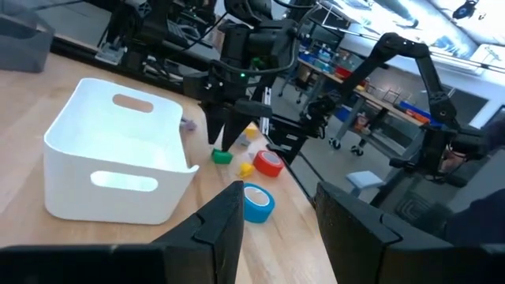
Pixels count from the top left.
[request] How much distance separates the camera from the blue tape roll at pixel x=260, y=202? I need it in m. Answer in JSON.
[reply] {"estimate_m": 0.380}
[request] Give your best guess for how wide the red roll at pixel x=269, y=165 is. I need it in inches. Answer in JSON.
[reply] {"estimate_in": 2.3}
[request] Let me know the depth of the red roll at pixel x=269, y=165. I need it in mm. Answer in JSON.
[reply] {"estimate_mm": 512}
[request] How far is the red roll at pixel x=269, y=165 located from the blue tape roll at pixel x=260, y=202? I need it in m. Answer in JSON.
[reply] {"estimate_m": 0.141}
